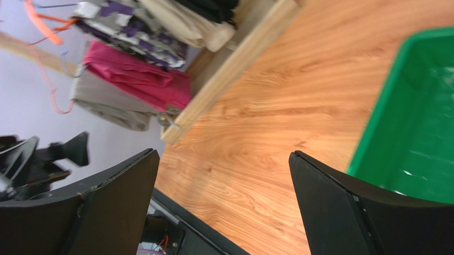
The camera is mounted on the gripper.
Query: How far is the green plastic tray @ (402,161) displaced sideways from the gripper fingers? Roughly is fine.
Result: 8 inches right
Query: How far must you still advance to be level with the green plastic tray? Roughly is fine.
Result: 2 inches
